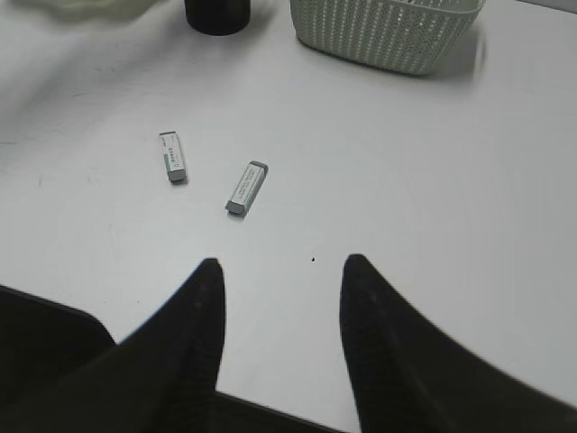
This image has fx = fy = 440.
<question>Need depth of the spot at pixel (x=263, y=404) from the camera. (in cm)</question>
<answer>About 29.5 cm from the camera.</answer>
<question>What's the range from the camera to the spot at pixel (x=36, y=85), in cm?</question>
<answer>Somewhere near 44.3 cm.</answer>
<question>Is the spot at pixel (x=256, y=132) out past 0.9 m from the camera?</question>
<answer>No</answer>
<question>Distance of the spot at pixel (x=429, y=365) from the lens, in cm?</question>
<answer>7.2 cm, roughly.</answer>
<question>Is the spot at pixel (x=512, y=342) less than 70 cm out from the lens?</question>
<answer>Yes</answer>
